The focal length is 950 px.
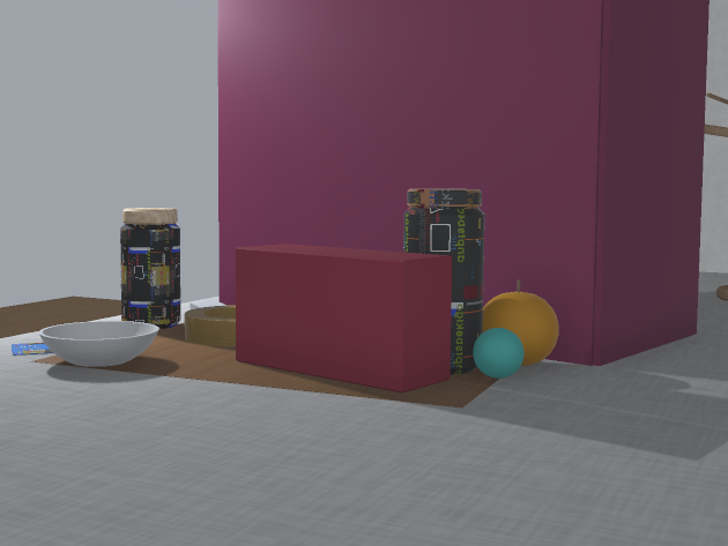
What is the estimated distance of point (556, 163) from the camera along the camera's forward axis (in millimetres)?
816

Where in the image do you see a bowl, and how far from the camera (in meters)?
(98, 349), 0.760 meters

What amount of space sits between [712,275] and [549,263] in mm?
843

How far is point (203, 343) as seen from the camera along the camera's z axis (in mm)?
887

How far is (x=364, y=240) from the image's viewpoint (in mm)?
957

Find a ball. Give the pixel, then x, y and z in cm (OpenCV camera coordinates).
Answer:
(498, 352), at (10.3, 6.1, 73.6)

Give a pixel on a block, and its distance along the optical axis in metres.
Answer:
[346,314], 0.729 metres

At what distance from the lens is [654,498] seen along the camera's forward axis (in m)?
0.48

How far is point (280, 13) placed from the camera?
100.7cm

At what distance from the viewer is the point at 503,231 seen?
854 millimetres

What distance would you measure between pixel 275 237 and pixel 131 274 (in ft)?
0.54

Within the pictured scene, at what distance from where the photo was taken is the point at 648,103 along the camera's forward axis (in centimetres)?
85.1

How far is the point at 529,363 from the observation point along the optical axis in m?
0.79

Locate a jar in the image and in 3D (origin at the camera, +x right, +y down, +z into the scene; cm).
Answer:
(150, 266), at (-21.6, -0.7, 95.9)

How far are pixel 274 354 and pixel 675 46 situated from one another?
470 millimetres

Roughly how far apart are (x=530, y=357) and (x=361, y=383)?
0.495ft

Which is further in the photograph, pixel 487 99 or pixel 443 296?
pixel 487 99

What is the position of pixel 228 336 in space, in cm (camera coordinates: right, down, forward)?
(-12.5, 5.9, 87.8)

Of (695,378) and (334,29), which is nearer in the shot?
(695,378)

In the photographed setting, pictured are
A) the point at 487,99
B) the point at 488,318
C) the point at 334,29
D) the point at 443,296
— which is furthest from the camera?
the point at 334,29

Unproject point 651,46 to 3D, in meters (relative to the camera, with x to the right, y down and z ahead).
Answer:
(0.255, -0.201, 0.847)
